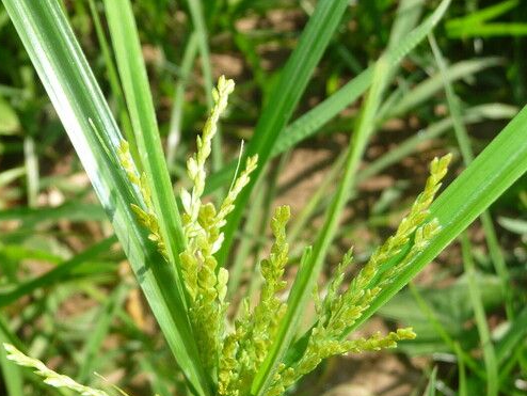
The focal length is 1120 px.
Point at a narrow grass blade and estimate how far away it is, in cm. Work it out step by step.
Position in the image: (350, 164)
Edges: (314, 280), (386, 53)
Span in the image = √((386 − 314)² + (280 − 53)²) = 238 px
Actual span ≈ 2.9 cm
Distance from the camera = focal length × actual span / span in the image = 1120 × 2.9 / 238 = 13.6 cm
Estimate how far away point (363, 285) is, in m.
0.14
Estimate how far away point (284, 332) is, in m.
0.15
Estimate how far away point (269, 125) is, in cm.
16.8
